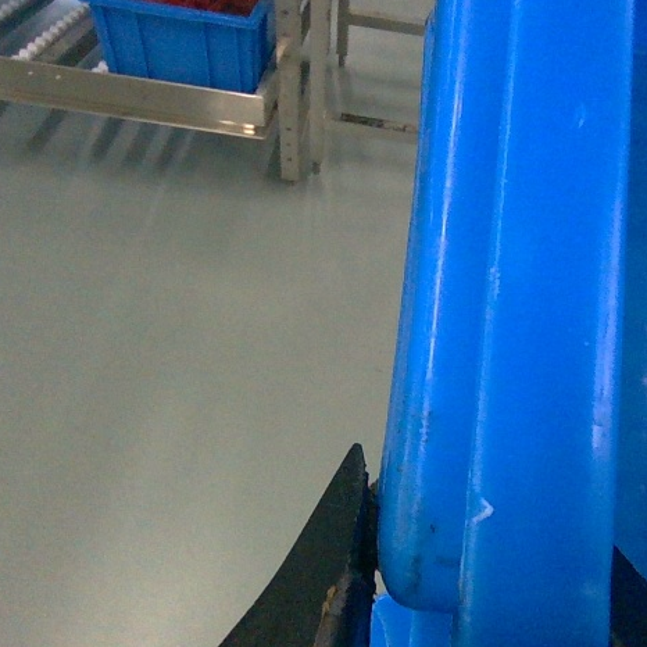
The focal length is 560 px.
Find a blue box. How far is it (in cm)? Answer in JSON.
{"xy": [185, 42], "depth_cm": 111.6}
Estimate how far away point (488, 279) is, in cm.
6.6
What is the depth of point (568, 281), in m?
0.063
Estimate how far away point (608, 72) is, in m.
0.066
